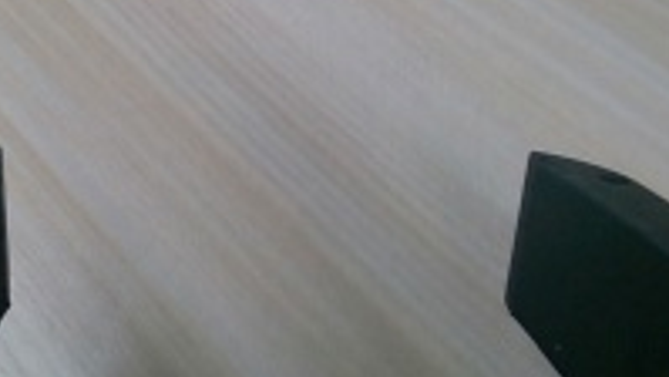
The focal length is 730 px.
Prompt: Compute the depth of the point at (358, 314) in camera coordinates.
Response: 13.1 centimetres.

Prompt: distance camera the point at (270, 260)
Response: 13.3 centimetres.

Prompt: Depth to the point at (72, 200), please.
Response: 13.4 centimetres.

Prompt: What's nearer the camera in this picture, the point at (630, 281) or the point at (1, 25)?
Response: The point at (630, 281).

